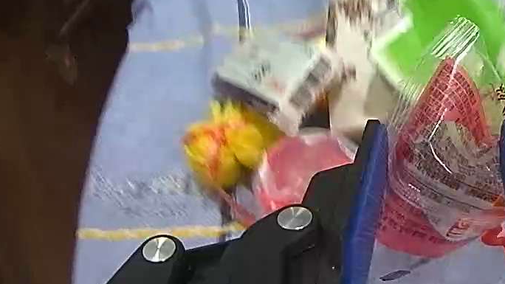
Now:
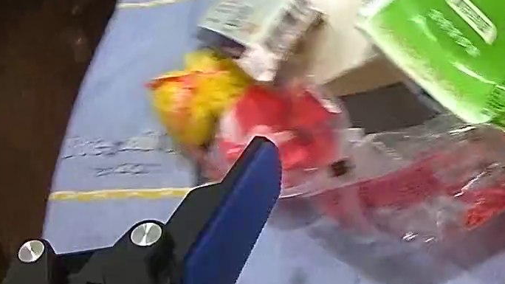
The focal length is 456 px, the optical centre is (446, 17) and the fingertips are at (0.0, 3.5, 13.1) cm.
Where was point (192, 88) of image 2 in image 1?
[222, 139]
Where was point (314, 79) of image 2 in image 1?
[335, 131]
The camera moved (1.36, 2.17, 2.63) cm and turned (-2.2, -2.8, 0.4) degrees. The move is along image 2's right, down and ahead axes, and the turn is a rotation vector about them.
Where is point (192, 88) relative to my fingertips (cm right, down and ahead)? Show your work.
Same point in image 1: (222, 139)
Lens distortion: large, but it mostly cancels out here
Corrected for the turn = (222, 139) rotated by (2.2, 2.8, -0.4) degrees = (252, 119)
Shift in x = 252 - 192 = 60 px
Pixels from centre = 252 - 446 = -194 px
Depth = (focal length * move right - pixels from centre * move ahead) / shift = (456 * 1.36 - (-194) * 2.63) / 60 = (620.16 - (-510.22)) / 60 = 1130.38 / 60 = 18.8 cm
Right of the camera: about -11.9 cm
Down from the camera: about 3.3 cm
Offset = (right, down, depth) - fingertips = (-11.9, 3.3, 18.8) - (0.0, 3.5, 13.1) = (-11.9, -0.2, 5.7) cm
Between the fingers? no
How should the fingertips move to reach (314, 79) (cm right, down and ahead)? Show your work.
Same point in image 1: (335, 131)
Lens distortion: small
Corrected for the turn = (335, 131) rotated by (2.2, 2.8, -0.4) degrees = (360, 112)
Shift in x = 360 - 314 = 46 px
Pixels from centre = 360 - 446 = -86 px
Depth = (focal length * move right - pixels from centre * move ahead) / shift = (456 * 1.36 - (-86) * 2.63) / 46 = (620.16 - (-226.18)) / 46 = 846.34 / 46 = 18.4 cm
Right of the camera: about -5.5 cm
Down from the camera: about 2.6 cm
Offset = (right, down, depth) - fingertips = (-5.5, 2.6, 18.4) - (0.0, 3.5, 13.1) = (-5.5, -0.9, 5.3) cm
Between the fingers? no
